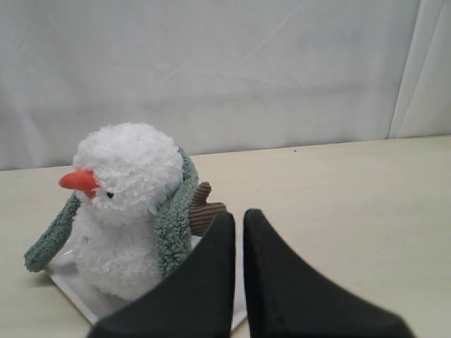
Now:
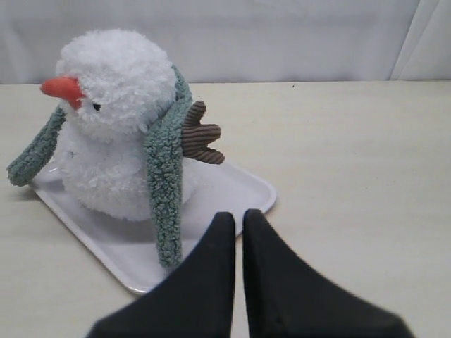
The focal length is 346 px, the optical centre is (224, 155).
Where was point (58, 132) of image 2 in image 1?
[73, 217]
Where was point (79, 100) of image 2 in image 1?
[94, 190]
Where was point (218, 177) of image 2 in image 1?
hidden
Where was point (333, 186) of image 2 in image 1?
[343, 252]
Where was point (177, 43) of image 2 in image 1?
[182, 119]
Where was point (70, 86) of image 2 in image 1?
[86, 179]
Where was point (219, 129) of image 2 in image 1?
[224, 206]
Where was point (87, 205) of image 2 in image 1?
[101, 290]
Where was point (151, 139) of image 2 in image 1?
[160, 220]
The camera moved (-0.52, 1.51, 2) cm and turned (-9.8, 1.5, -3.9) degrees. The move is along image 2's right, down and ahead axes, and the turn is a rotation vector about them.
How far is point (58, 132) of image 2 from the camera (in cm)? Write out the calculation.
In image 1: (73, 217)
Lens distortion: small
With the camera's turn undone = (73, 217) rotated by (9.8, -1.5, 3.9) degrees = (62, 147)
Shift in y = 147 - 132 = 15 px
Pixels from centre = 147 - 155 = -8 px
Depth = (focal length * move down - pixels from centre * move ahead) / shift = (346 * 1.51 - (-8) * 2) / 15 = (522.46 - (-16)) / 15 = 538.46 / 15 = 35.9 cm
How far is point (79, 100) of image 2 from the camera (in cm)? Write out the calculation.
In image 1: (94, 190)
Lens distortion: small
With the camera's turn undone = (94, 190) rotated by (9.8, -1.5, 3.9) degrees = (84, 121)
Shift in y = 121 - 100 = 21 px
Pixels from centre = 121 - 155 = -34 px
Depth = (focal length * move down - pixels from centre * move ahead) / shift = (346 * 1.51 - (-34) * 2) / 21 = (522.46 - (-68)) / 21 = 590.46 / 21 = 28.1 cm
